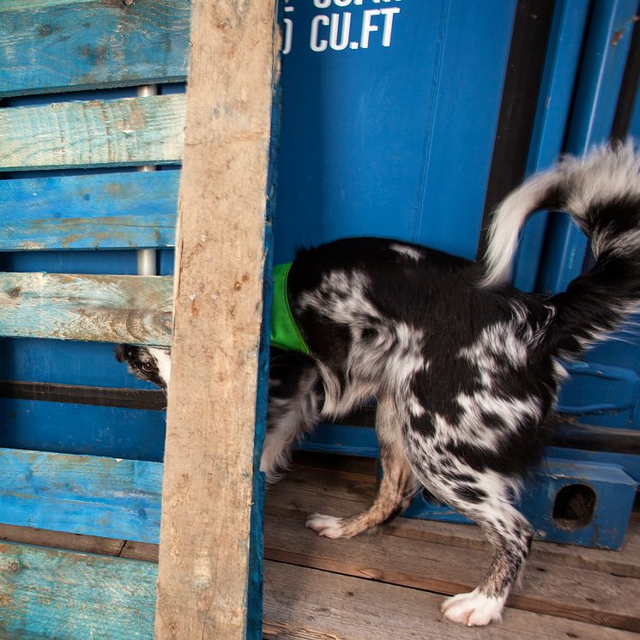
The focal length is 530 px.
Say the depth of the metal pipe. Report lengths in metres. 0.890 meters
